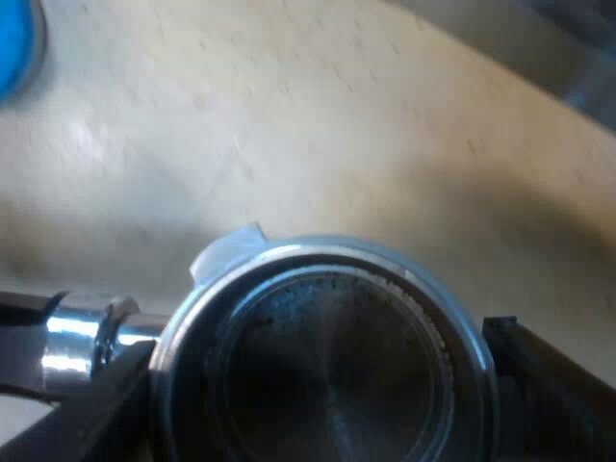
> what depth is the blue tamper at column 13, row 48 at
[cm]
17.2 centimeters
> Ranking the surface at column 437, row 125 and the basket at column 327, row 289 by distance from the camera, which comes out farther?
the surface at column 437, row 125
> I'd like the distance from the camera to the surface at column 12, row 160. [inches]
7.5 inches
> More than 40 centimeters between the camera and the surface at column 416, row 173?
no
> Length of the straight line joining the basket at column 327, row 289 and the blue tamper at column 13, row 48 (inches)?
5.0 inches
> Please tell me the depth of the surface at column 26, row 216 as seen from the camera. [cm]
19.2 centimeters
